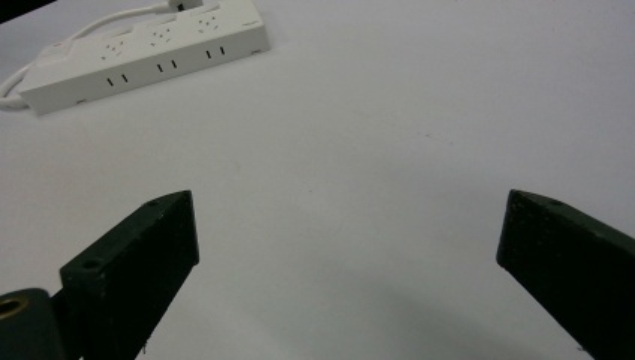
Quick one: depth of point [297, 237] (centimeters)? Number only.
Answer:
16.4
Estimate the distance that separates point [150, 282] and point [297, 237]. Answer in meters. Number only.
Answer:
0.097
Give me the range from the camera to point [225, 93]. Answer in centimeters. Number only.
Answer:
26.3
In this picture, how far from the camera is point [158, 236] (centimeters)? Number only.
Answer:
7.4
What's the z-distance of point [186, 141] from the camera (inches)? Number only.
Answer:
9.0
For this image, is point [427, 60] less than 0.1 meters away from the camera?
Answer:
No.
